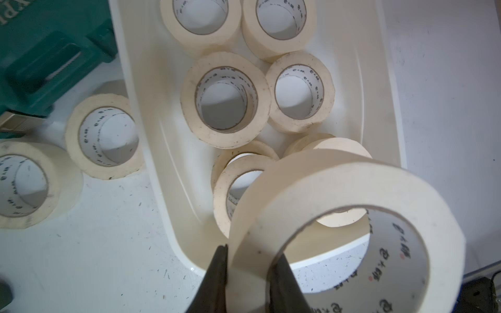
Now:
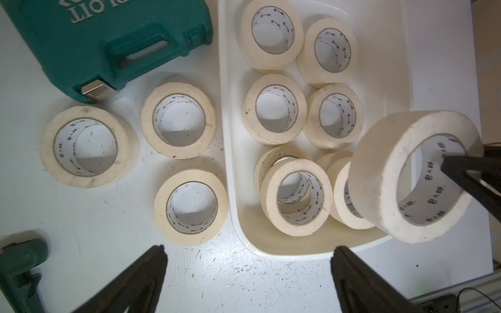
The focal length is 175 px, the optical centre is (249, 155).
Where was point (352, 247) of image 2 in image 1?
[328, 252]
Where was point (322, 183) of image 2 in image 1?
hidden
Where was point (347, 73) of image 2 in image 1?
[305, 37]
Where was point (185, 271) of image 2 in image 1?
[155, 294]
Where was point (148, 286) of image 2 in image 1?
on the gripper
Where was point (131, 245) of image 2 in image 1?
[93, 275]
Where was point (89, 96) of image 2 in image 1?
[6, 130]
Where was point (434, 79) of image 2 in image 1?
[433, 17]
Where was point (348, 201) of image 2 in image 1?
hidden
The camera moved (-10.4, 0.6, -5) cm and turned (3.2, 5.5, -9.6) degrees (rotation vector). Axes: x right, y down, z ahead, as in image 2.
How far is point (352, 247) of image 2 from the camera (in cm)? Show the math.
In image 1: (328, 252)
Lens distortion: small, but non-square pixels can throw off triangulation
Estimated depth ~ 27.4 cm
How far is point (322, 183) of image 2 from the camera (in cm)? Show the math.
In image 1: hidden, so can't triangulate
Estimated depth ~ 28.2 cm
